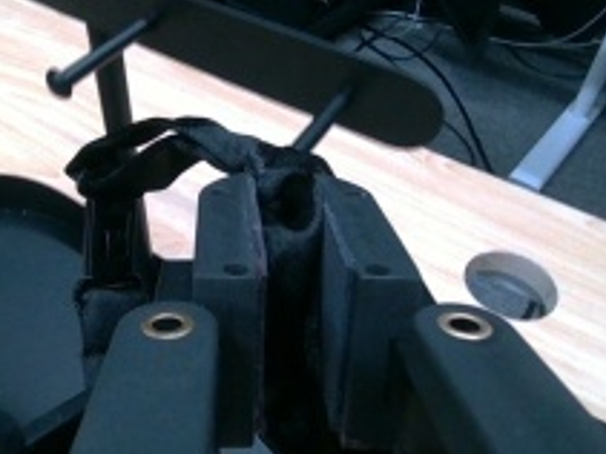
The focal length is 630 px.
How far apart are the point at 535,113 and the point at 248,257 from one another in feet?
5.501

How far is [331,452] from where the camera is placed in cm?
9.2

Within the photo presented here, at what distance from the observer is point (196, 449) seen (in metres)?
0.054

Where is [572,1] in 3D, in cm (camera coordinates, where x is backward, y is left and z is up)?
(-177.9, -73.1, 61.9)

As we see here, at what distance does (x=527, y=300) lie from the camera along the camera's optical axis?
0.360 meters

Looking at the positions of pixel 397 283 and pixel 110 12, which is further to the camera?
pixel 110 12

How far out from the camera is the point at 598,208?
4.592 feet

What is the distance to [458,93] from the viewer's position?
65.77 inches

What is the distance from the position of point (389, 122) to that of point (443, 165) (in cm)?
27.7

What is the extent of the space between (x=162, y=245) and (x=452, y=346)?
311mm

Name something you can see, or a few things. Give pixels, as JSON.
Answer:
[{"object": "black strap", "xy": [176, 145]}]

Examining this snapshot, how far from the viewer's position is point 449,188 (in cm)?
41.9

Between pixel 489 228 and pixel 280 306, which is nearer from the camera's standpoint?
pixel 280 306

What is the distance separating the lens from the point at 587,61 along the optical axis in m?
1.787

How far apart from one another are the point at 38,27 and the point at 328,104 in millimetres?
478

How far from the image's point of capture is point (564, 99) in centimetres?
168.2

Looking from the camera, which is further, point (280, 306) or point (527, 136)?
point (527, 136)

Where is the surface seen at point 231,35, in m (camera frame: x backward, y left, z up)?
(-0.174, 0.021, 0.054)
